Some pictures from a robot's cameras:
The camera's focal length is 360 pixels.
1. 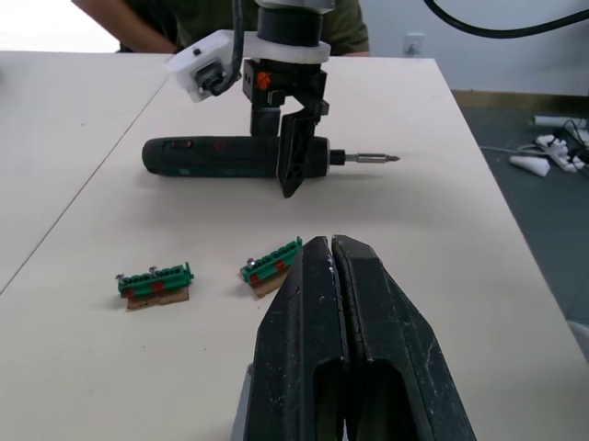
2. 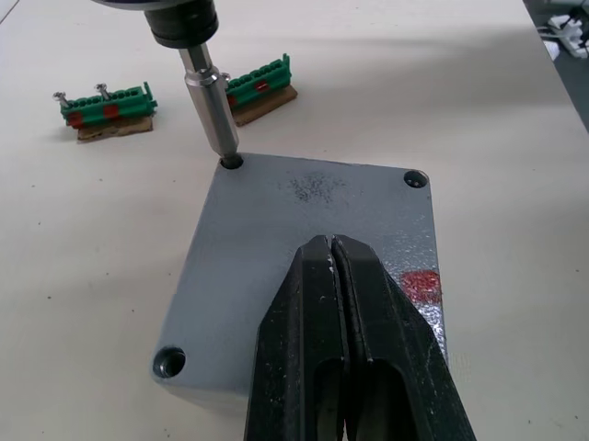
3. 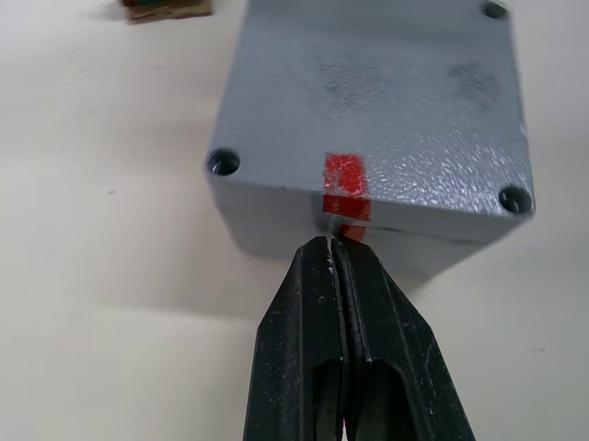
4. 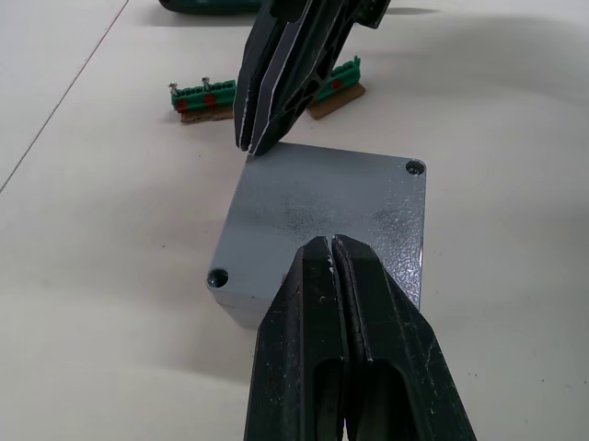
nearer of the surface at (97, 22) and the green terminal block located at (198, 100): The green terminal block located at (198, 100)
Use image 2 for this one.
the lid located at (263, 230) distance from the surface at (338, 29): 0.226 m
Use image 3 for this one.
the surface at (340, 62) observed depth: 0.096 m
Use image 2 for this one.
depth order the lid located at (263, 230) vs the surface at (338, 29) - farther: The surface at (338, 29)
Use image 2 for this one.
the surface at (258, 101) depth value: 0.219 m
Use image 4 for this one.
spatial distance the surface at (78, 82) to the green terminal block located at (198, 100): 0.116 m
